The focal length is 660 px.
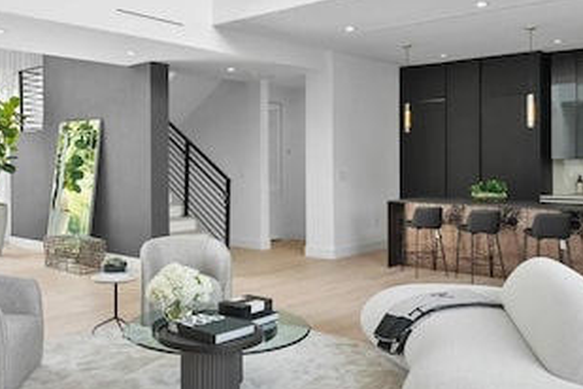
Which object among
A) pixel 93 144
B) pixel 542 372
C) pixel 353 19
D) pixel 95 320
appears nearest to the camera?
pixel 542 372

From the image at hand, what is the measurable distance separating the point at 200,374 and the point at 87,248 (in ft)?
17.2

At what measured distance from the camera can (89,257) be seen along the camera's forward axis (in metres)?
8.04

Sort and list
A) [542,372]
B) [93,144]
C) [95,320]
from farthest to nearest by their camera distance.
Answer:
[93,144] → [95,320] → [542,372]

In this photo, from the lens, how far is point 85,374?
13.7ft

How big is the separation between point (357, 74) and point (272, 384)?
20.9 ft

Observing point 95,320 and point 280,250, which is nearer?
point 95,320

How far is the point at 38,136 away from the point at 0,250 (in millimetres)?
1779

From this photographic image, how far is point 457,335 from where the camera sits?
3.67 m

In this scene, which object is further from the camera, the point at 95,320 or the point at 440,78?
the point at 440,78

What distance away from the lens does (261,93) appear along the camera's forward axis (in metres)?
10.2

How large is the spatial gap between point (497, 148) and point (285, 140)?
3436 millimetres

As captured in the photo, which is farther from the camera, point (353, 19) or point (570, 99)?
point (570, 99)

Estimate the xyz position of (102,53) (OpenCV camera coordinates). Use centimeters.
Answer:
(-217, -162, 727)

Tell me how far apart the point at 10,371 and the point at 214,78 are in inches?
282

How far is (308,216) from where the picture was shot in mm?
9457

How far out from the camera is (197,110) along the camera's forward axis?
10.9 m

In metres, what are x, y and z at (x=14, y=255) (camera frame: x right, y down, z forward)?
(-3.99, 0.89, 9.10)

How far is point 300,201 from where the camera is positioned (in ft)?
37.1

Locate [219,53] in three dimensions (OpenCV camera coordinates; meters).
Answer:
(-0.83, -1.62, 7.43)

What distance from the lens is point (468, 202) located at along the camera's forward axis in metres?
8.27

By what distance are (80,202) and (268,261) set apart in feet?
8.78

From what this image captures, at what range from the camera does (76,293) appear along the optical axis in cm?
672
